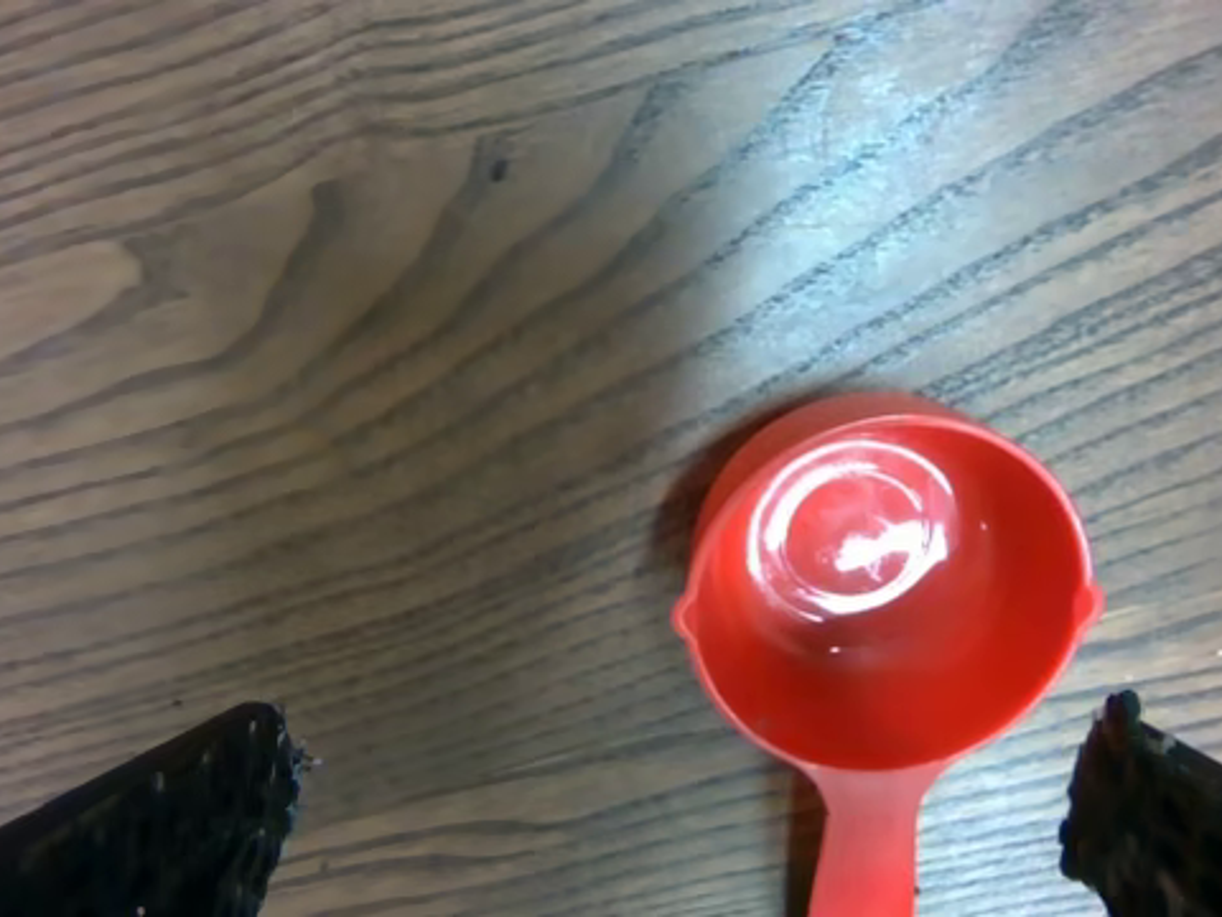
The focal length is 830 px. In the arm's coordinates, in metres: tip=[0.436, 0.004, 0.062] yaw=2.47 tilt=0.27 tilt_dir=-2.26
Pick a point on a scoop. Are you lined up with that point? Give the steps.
Scoop: at (889, 602)
Going straight down, the gripper lands at: (690, 627)
Gap right in the image ≈ 0.039 m
Gap up in the image ≈ -0.005 m (measured parallel to the ground, though from here the point appears above the landing spot)
Image right, in the arm's axes = (cos(yaw), sin(yaw)) = (cos(2.47), sin(2.47)) = (-0.783, 0.622)
Image up, in the arm's axes = (-sin(yaw), cos(yaw)) = (-0.622, -0.783)
Move = gap right × image right + gap up × image up = 0.039 × (-0.783, 0.622) + (-0.005) × (-0.622, -0.783) = (-0.027, 0.028) m
New position = tip + move = (0.436, 0.004) + (-0.027, 0.028) = (0.409, 0.032) m
Distance to move = √((-0.027)² + 0.028²) = 0.039 m
Lined up (within 0.02 m)? 0.039 ≥ 0.02, so no
